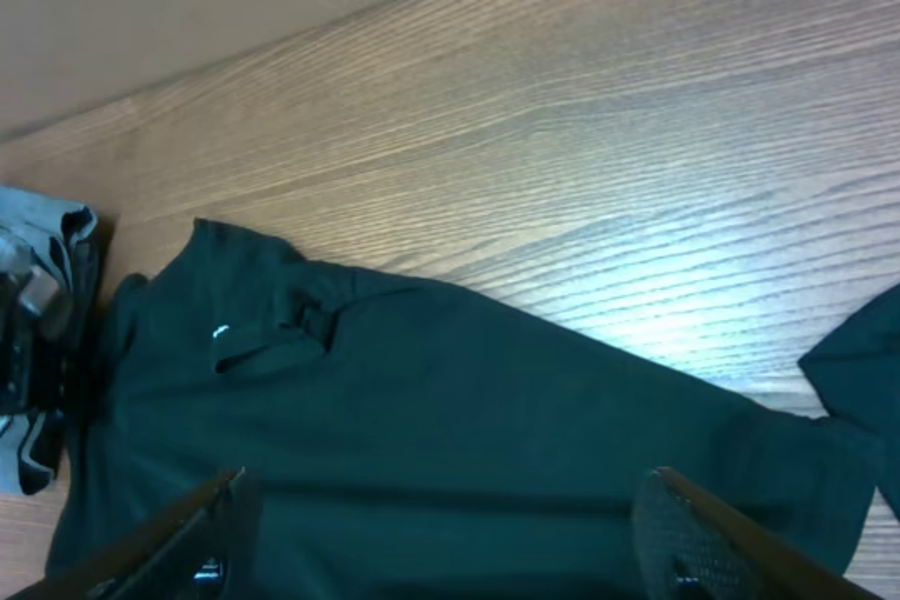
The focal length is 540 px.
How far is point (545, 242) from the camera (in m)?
0.410
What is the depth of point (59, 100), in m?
0.636
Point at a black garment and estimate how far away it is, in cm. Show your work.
Location: (452, 434)
Edges: (99, 394), (874, 483)
Apparent size = sqrt((874 - 99)^2 + (483 - 394)^2) = 780 px
Physical size ≈ 63.4 cm
Distance from the camera = focal length * physical size / apparent size = 540 * 63.4 / 780 = 43.9 cm
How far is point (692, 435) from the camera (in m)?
0.345
